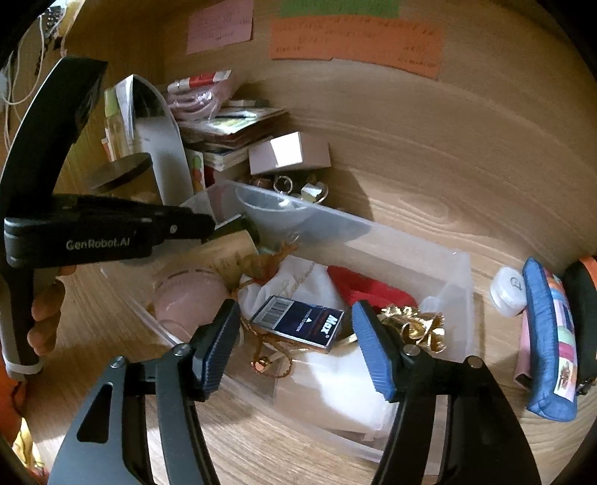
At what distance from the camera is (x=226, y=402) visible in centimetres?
13.9

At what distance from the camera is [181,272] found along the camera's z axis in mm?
157

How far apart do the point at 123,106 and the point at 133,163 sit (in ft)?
0.306

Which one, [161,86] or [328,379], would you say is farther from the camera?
[161,86]

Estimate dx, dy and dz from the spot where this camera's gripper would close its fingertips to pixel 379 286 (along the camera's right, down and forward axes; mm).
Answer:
(52, -12, 7)

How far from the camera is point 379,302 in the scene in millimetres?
122

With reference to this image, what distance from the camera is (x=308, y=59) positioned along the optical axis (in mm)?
209

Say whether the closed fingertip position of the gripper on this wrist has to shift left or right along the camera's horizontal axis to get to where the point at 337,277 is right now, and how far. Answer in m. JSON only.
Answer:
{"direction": "right", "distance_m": 0.029}

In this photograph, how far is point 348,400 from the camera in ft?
0.305

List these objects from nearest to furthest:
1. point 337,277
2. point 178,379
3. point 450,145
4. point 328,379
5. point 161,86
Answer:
point 178,379
point 328,379
point 337,277
point 450,145
point 161,86

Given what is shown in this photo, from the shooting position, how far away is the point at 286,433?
0.406ft

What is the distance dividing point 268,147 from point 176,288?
6.81 inches

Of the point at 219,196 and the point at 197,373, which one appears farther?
the point at 219,196

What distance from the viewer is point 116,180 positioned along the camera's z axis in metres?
0.167

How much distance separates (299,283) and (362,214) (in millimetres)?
181

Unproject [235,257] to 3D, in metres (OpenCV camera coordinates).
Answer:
(-0.050, 0.008, 0.191)

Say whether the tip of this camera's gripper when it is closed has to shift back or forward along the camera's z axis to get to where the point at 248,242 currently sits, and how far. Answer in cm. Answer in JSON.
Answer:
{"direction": "forward", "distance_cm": 6.8}

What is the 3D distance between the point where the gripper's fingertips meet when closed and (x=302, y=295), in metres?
0.016

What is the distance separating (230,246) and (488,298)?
308 millimetres

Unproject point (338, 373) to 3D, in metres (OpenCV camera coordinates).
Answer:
(0.023, 0.065, 0.105)

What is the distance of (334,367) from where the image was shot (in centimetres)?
10.8

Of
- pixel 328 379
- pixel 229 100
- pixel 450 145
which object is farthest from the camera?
pixel 229 100

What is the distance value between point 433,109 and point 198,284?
0.899ft

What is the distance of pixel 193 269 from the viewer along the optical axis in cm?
16.0

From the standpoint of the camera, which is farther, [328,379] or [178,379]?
[328,379]

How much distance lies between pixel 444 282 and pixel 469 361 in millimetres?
134

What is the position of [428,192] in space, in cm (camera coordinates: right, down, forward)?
(15.7, -6.6, 23.4)
